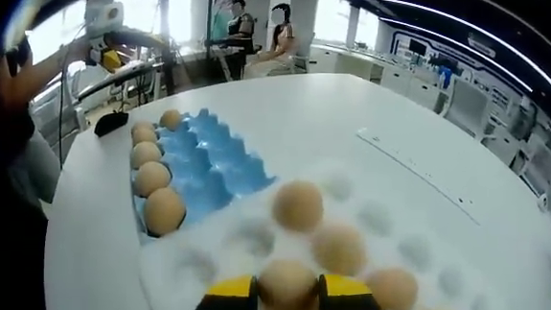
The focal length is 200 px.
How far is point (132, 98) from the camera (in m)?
1.46
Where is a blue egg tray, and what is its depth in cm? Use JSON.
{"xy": [212, 169], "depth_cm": 19.6}
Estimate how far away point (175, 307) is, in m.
0.10
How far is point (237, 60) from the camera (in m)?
1.90
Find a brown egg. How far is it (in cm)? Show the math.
Location: (297, 203)
Edge pixels: (274, 202), (323, 210)
Span in the image = √((323 - 274)² + (210 - 202)²) = 50 px
Physical span ≈ 4.2 cm
Depth = focal length · physical span / span in the image = 200 · 4.2 / 50 = 16.8 cm
